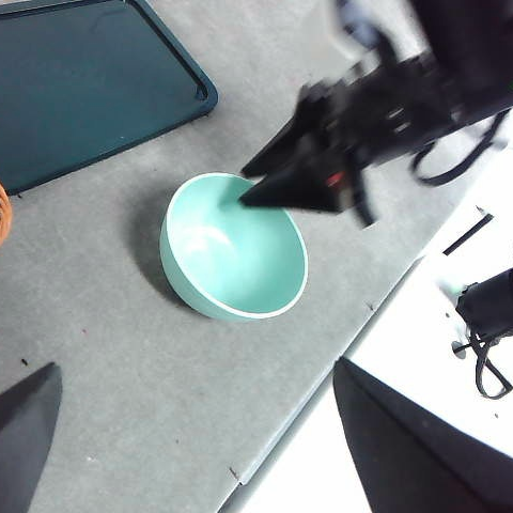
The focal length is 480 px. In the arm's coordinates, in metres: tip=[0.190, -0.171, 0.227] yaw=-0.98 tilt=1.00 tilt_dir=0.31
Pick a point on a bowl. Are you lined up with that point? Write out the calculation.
Bowl: at (234, 251)
Going straight down, the gripper lands at: (62, 491)
Error right in the picture ≈ 0.116 m
Error up in the picture ≈ 0.192 m
Picture right, in the arm's axes = (cos(yaw), sin(yaw)) = (cos(-0.98), sin(-0.98)) = (0.557, -0.830)
Picture up, in the arm's axes = (-sin(yaw), cos(yaw)) = (0.830, 0.557)
Move = error right · picture right + error up · picture up = 0.116 · (0.557, -0.830) + 0.192 · (0.830, 0.557) = (0.224, 0.011) m
Target = tip + move = (0.190, -0.171) + (0.224, 0.011) = (0.414, -0.160) m
Length of the move = √(0.224² + 0.011²) = 0.224 m
Lined up (within 0.02 m)? 0.224 ≥ 0.02, so no
